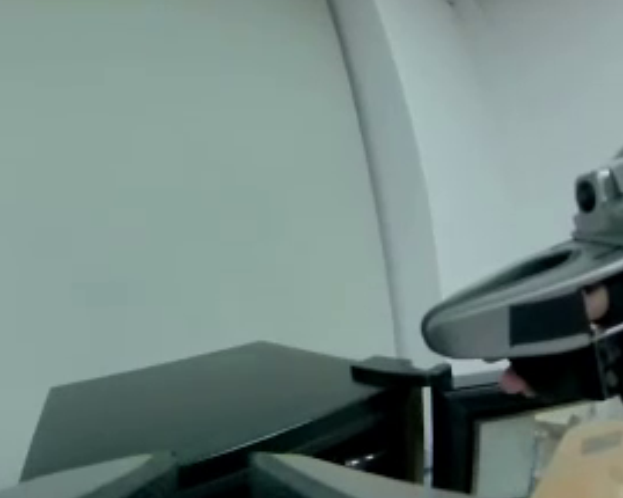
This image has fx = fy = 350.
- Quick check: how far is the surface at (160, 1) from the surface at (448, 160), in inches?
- ~50.4 in.
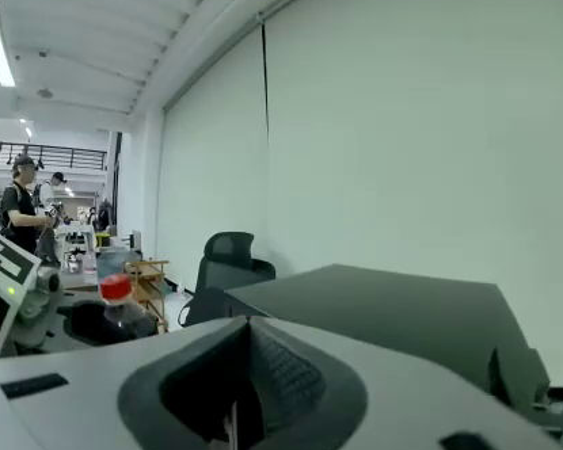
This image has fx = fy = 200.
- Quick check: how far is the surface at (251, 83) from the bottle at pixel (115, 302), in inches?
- ~58.1 in.
